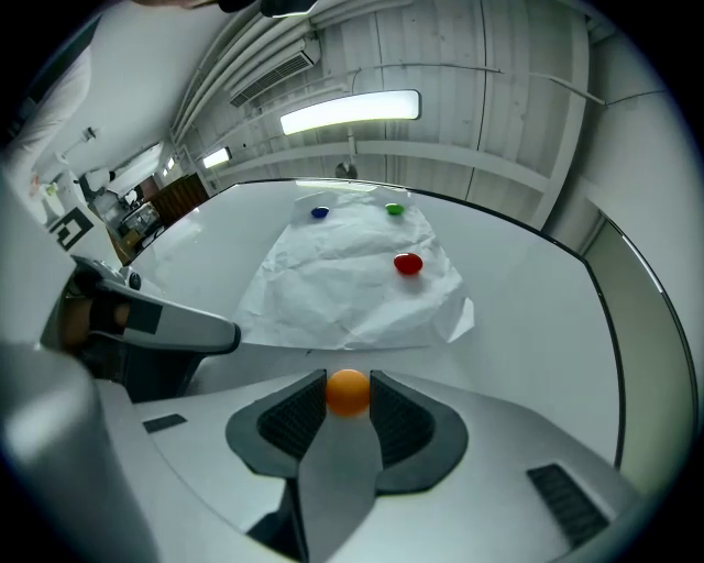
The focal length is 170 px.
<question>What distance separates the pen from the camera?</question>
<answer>This photo doesn't show any pen.</answer>
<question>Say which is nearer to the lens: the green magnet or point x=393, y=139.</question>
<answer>The green magnet is nearer the lens.</answer>
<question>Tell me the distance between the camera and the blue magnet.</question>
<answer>Maybe 258 millimetres.</answer>
